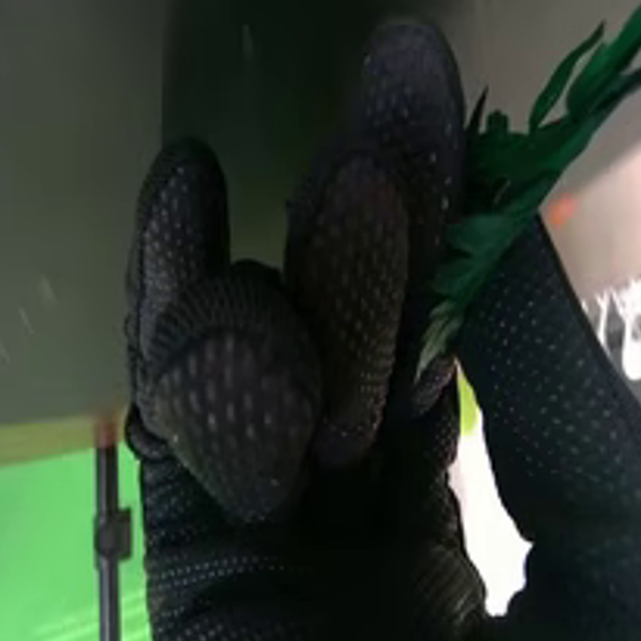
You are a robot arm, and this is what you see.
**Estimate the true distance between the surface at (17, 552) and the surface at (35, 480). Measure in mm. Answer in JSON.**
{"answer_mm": 109}

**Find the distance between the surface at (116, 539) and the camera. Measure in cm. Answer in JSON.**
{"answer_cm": 36.6}

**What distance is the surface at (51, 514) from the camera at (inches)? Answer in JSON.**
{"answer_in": 38.9}

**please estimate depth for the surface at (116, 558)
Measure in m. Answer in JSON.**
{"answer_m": 0.365}

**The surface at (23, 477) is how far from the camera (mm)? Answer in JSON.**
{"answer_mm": 968}

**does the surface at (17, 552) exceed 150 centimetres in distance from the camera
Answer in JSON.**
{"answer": false}

